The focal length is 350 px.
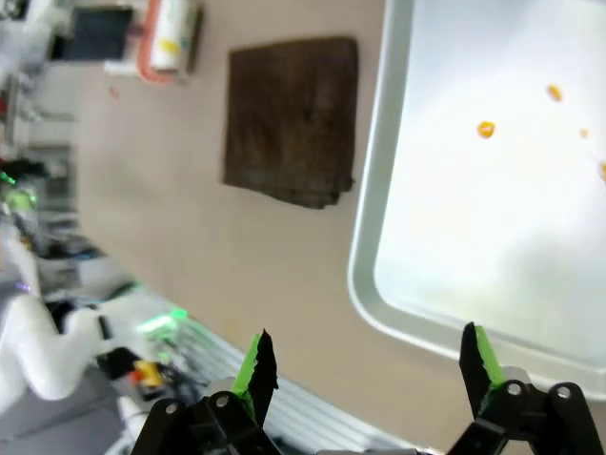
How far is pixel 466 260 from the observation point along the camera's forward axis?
268 millimetres

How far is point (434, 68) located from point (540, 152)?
112 mm

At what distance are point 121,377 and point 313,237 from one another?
728 millimetres

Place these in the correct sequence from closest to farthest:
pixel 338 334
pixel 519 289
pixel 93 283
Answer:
pixel 519 289 < pixel 338 334 < pixel 93 283

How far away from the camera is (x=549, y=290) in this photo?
0.745 feet

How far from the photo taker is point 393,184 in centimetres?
29.7

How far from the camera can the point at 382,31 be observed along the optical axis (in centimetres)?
28.1

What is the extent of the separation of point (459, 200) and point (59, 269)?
2338 mm

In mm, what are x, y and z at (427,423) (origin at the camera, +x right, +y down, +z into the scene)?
(128, 200, 302)

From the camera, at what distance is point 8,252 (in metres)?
2.022

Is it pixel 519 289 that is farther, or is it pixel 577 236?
pixel 519 289

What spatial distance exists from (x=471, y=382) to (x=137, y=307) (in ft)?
2.558

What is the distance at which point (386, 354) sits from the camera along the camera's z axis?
32.2 centimetres

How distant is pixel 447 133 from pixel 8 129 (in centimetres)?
239.8

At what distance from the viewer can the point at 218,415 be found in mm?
80

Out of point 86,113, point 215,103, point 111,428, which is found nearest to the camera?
point 215,103

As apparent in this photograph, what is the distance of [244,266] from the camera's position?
41.9 cm

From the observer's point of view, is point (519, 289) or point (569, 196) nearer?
point (569, 196)

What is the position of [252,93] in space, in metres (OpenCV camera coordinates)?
(-0.057, -0.150, 0.368)

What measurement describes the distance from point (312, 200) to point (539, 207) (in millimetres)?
211

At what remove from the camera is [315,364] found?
377 millimetres

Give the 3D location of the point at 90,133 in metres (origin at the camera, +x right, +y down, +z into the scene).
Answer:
(-0.466, -0.212, 0.652)

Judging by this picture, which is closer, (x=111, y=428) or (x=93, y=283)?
(x=93, y=283)
